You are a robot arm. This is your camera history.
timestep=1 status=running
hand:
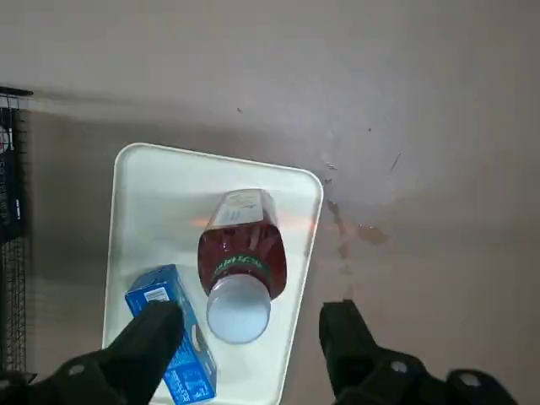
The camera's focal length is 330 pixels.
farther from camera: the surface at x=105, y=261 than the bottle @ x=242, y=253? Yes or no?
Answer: Yes
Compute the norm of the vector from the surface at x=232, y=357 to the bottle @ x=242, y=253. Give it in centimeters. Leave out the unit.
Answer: 31.1
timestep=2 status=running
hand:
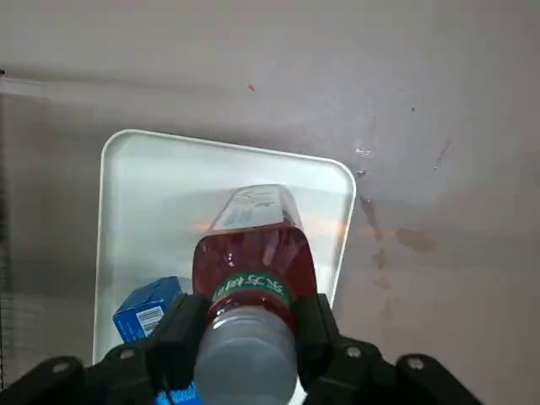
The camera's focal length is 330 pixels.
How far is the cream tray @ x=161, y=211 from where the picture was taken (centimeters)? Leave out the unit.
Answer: 35.4
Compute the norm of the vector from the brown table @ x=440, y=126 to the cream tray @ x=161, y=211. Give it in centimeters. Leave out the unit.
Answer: 31.0
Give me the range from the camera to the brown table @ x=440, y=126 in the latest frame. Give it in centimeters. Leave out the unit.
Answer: 33.9
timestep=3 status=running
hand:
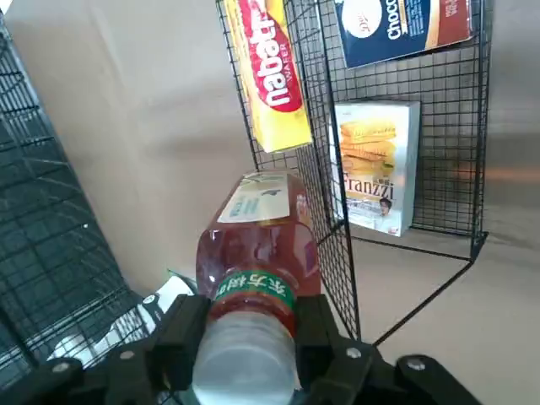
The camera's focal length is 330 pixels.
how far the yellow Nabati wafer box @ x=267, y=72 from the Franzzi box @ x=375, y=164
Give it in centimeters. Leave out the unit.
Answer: 20.8
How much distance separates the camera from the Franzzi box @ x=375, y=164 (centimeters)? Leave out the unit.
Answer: 38.3
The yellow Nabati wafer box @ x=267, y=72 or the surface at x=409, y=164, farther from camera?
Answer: surface at x=409, y=164
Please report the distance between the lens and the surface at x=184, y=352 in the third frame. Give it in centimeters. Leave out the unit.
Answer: 10.8
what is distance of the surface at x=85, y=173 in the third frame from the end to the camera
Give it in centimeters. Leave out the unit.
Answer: 41.1
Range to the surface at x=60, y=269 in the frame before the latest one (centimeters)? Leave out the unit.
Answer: 36.8
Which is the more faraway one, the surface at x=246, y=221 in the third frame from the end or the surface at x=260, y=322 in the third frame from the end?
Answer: surface at x=246, y=221 in the third frame from the end
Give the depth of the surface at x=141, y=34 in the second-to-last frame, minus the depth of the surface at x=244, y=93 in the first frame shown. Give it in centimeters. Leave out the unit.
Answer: -8.3
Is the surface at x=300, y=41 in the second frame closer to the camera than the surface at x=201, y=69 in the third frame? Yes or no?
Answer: Yes
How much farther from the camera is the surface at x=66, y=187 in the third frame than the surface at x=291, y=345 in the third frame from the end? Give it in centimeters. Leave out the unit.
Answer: 98.3
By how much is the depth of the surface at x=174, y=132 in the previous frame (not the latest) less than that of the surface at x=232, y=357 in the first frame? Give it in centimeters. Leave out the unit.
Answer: 14.2
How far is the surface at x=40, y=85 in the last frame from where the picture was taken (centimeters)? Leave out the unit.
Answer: 121.6
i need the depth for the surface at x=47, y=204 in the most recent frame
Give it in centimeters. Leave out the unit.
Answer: 141.8
